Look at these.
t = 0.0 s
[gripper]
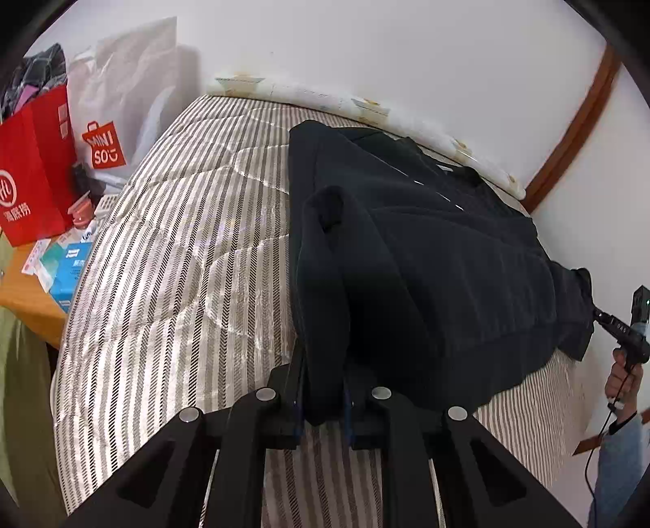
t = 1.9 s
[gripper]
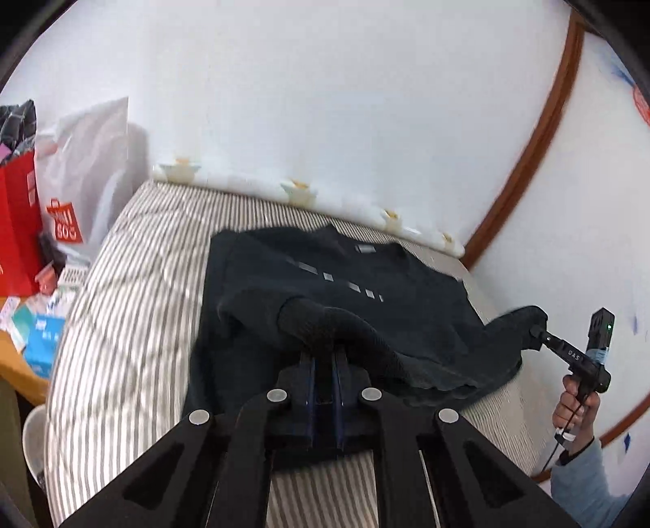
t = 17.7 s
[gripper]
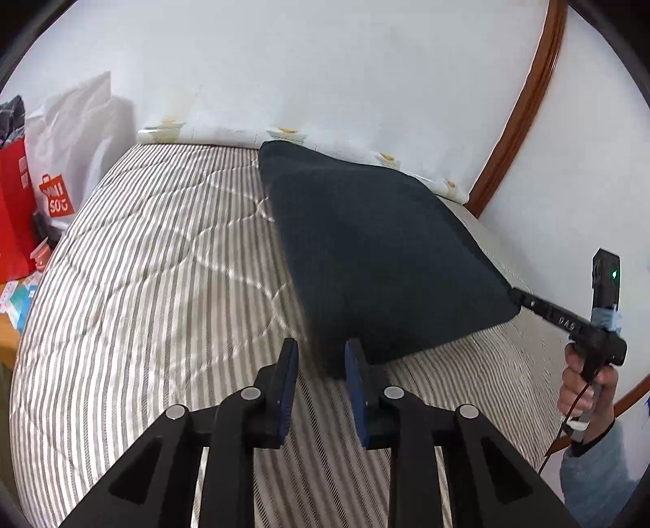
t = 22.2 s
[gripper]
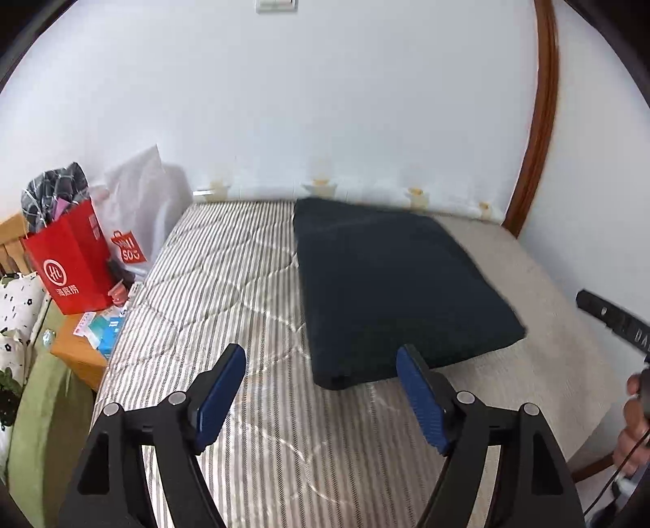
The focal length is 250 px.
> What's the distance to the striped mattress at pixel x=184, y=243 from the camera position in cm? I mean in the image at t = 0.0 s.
15.8
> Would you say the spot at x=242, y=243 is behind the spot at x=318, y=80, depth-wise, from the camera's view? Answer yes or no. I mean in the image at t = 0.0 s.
no
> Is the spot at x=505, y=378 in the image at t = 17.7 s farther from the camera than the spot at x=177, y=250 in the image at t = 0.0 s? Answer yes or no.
yes
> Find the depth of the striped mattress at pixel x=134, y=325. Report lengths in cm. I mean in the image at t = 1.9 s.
19.6
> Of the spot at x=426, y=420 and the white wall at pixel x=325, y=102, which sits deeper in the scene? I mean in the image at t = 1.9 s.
white wall at pixel x=325, y=102
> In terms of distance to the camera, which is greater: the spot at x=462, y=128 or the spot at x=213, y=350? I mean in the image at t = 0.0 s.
spot at x=462, y=128
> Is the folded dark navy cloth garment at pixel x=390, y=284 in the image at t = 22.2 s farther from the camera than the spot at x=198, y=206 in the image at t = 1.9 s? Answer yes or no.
no
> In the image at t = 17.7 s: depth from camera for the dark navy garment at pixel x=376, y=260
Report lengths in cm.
19.5
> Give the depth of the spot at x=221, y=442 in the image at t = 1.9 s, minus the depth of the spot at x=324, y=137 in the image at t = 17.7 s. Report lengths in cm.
-42.6
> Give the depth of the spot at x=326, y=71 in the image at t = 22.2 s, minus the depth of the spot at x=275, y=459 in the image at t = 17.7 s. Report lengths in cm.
26.8
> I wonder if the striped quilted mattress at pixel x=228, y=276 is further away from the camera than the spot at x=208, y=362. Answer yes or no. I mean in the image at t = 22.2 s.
yes
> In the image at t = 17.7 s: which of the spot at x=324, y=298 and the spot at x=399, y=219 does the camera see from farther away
spot at x=399, y=219
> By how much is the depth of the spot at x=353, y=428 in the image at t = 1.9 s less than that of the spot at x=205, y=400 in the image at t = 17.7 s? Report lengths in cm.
7.4
